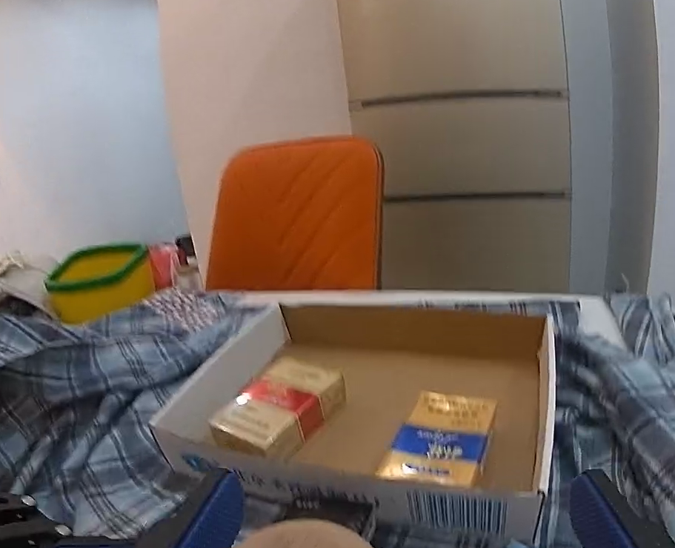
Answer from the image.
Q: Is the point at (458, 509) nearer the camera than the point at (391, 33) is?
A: yes
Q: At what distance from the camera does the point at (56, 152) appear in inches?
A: 96.1 in
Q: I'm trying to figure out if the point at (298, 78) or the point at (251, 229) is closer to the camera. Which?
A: the point at (251, 229)
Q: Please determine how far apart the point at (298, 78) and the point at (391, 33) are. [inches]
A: 26.5 in
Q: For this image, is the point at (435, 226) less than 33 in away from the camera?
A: no
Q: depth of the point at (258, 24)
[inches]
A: 60.4 in
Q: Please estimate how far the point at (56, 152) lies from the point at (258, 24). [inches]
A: 68.4 in
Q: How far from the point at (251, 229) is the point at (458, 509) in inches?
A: 22.6 in
